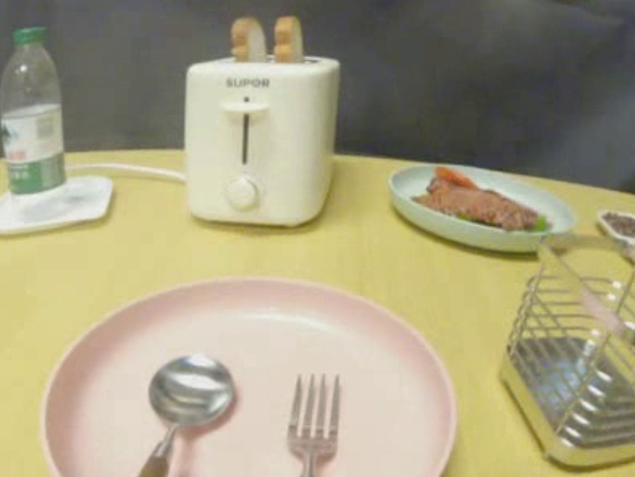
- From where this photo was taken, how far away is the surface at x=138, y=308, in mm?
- About 295 millimeters.
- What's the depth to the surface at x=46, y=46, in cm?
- About 78.8 centimeters.
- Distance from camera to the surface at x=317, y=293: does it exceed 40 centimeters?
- Nope.
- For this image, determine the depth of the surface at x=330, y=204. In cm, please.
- About 54.5 centimeters.
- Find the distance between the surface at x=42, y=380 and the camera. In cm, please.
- About 26.7 centimeters.
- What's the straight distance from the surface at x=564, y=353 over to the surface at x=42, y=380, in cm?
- About 29.1 centimeters.
